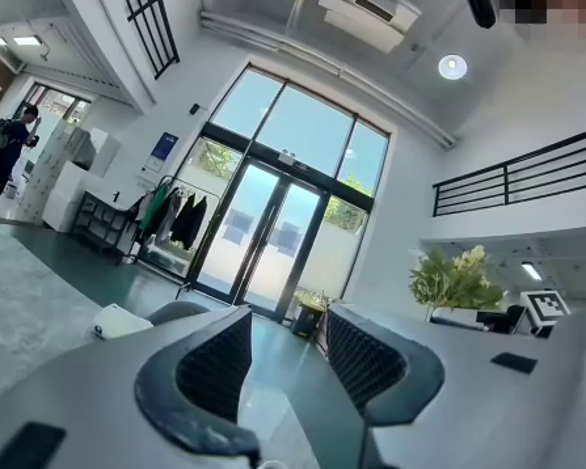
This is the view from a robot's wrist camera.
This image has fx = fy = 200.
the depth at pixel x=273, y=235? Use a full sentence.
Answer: Relative to the camera, pixel x=273, y=235 sits at a depth of 3.53 m.
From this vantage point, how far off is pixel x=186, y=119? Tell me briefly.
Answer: The photo places pixel x=186, y=119 at a depth of 2.88 m.
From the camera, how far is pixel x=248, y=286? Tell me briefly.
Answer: The photo places pixel x=248, y=286 at a depth of 3.39 m.
